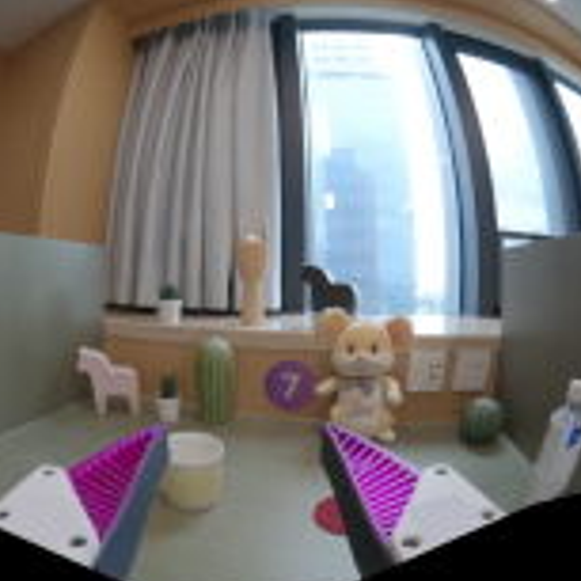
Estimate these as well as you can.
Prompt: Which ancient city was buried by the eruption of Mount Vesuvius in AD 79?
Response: Pompeii

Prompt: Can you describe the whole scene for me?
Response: A two-fingered gripper reaches over a grey-green desk beside a window with a light grey curtain. On the desk are a plush mouse-like toy, a pale cup, a pink horse figure, cactus-like decorations and a clear bottle. A wooden hand, a black horse figure and a small potted plant stand on the windowsill, and a tall building is visible outside.

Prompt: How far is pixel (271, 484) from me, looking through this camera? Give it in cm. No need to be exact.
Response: about 45 cm

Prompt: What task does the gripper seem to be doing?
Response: Reaching toward items on a desk, holding nothing yet

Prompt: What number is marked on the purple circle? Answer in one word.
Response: Seven

